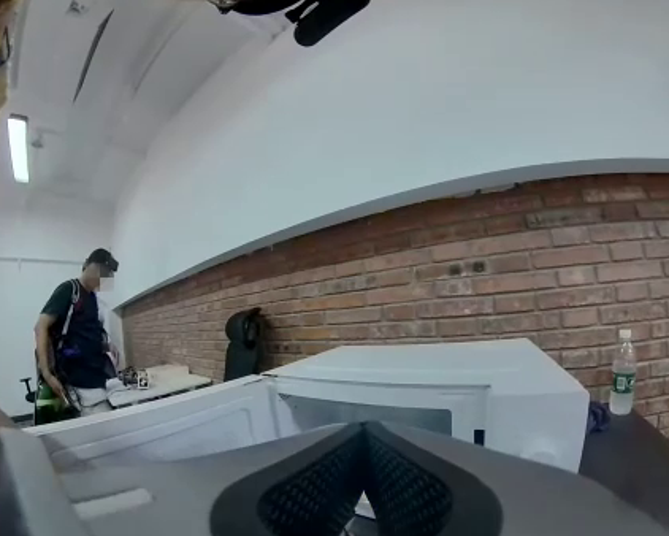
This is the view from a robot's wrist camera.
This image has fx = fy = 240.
By my estimate, the spot at column 251, row 268 is 46.9 inches from the camera.
From the lens, the spot at column 316, row 156 is about 33.7 inches away.
Straight-line distance, the spot at column 316, row 156 to the spot at column 202, row 281: 43.6 inches.
A string stretched from the spot at column 357, row 238 to the spot at column 428, row 294 would measure 12.9 inches.
